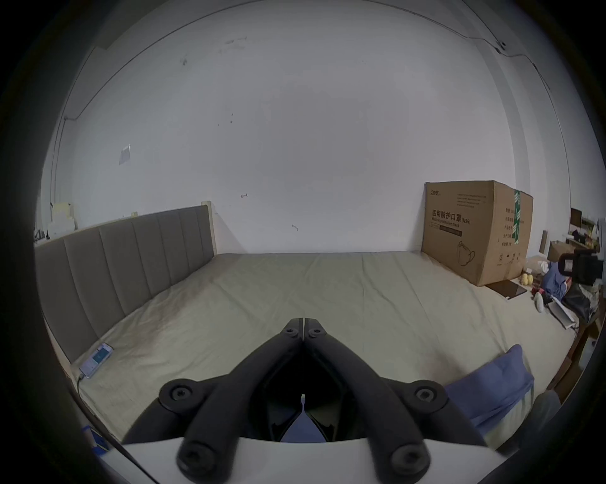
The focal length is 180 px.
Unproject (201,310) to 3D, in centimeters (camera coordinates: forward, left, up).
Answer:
(53.0, 35.3, -23.8)

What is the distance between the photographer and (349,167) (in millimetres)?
1039

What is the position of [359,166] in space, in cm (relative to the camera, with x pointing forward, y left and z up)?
(103.4, -35.3, 48.3)

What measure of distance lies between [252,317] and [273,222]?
0.730 meters

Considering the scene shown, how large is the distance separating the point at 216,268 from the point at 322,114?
114.5 cm

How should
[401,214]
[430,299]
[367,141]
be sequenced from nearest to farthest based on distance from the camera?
[430,299]
[367,141]
[401,214]

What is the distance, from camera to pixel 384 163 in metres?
1.017

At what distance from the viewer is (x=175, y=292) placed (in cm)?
63.2

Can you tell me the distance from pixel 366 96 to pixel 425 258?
1.143 metres

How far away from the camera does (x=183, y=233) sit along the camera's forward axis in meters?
0.822

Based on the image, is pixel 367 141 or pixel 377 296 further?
pixel 367 141

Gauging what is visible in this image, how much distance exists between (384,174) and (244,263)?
3.404 feet

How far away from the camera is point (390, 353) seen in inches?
13.81

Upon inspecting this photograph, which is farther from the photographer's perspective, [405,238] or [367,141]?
[405,238]

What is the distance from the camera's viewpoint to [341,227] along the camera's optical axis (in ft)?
3.729

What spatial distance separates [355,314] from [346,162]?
89.6cm

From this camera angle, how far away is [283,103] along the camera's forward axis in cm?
94.0

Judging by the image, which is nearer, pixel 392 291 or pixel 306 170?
pixel 392 291

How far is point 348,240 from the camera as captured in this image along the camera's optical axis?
3.791 ft

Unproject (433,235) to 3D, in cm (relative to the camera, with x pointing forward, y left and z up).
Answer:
(98.4, -86.1, 4.7)

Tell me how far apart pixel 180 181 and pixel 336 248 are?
1.251m

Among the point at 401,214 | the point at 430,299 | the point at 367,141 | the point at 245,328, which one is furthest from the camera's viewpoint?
the point at 401,214

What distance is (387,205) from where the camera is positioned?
108.7cm
